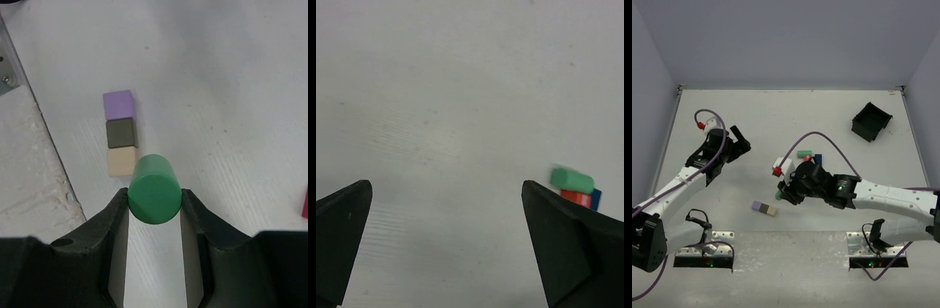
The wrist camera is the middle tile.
> What advance is still needed to bring the fingertips level with the blue block at (596, 199)?
(A) 21.1 cm (B) 12.9 cm
(B) 12.9 cm
> Quick one: is the blue block at (596, 199) leftward of the tool tip?
(A) Yes (B) No
(B) No
